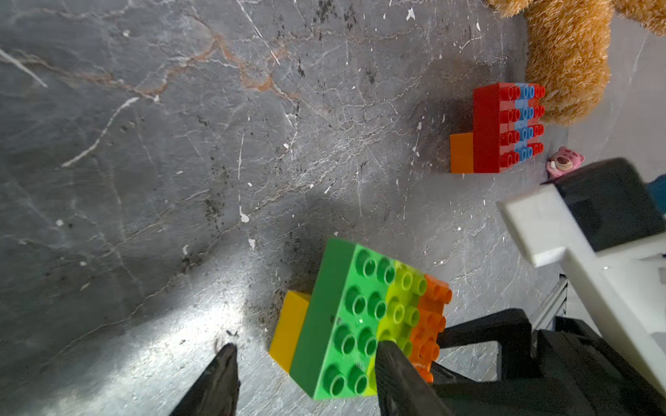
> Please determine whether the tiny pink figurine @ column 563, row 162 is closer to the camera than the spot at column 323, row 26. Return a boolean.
False
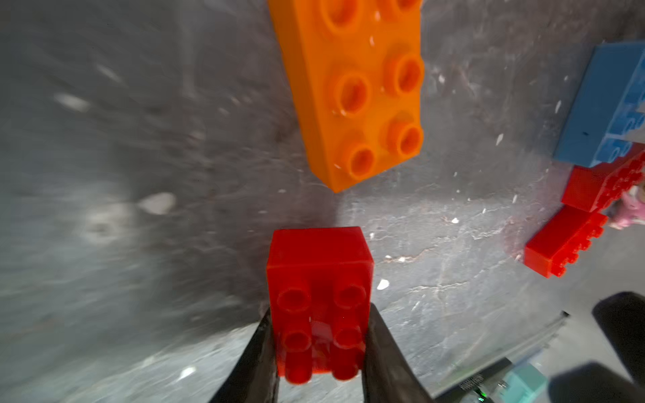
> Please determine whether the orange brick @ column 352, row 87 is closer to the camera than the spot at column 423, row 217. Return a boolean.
True
